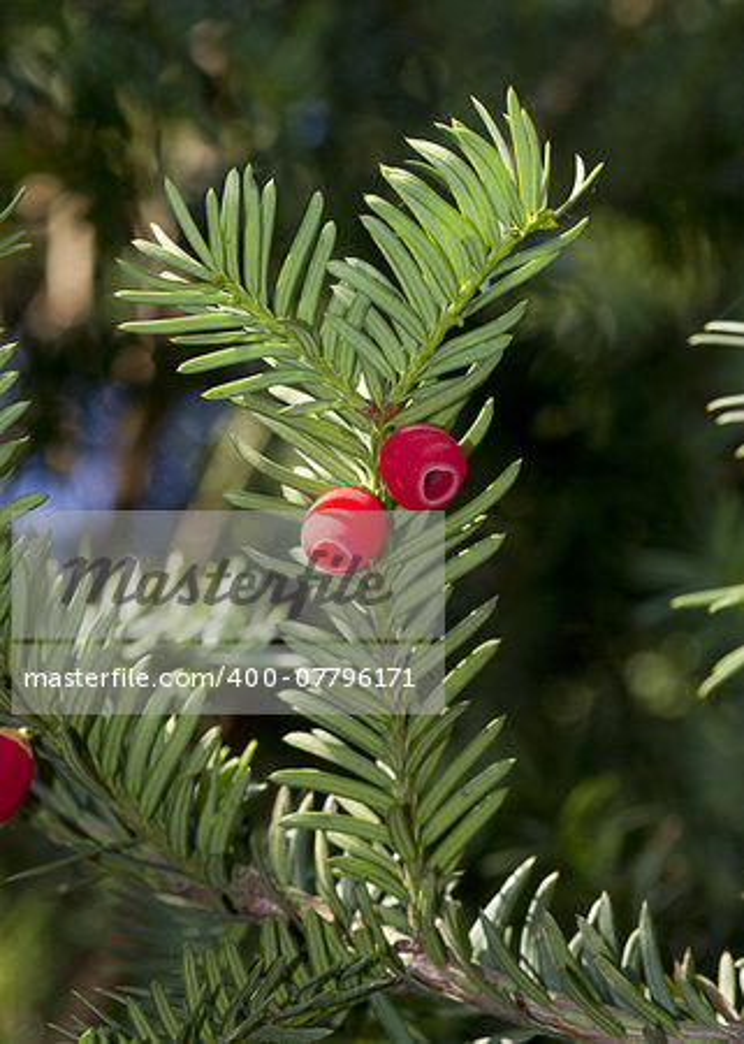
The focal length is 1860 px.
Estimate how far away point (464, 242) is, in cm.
21.8
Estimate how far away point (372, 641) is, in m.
0.232
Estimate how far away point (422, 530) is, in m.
0.232
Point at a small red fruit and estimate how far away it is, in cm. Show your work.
Pixel: (422, 467)
Edges: (392, 432), (450, 499)
Size in the image = sqrt((450 - 392)^2 + (499 - 432)^2) = 89 px
Actual size: about 1.1 cm
Distance = focal length * actual size / size in the image = 1860 * 1.1 / 89 = 23.0 cm
